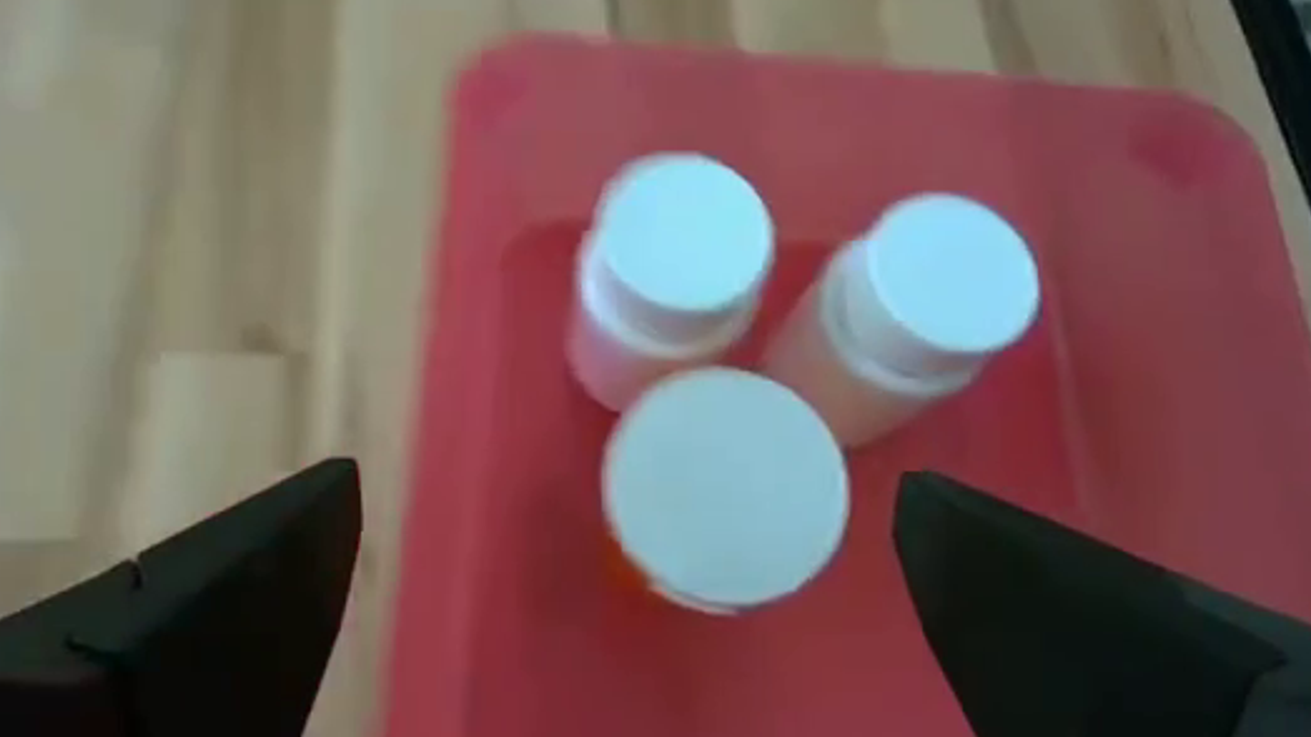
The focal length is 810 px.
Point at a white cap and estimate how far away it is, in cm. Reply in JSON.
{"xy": [725, 490], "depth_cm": 15.5}
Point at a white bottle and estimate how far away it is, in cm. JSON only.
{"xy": [921, 302], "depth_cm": 16.8}
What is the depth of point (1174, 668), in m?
0.065
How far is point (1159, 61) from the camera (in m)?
0.288
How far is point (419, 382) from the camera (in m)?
0.232
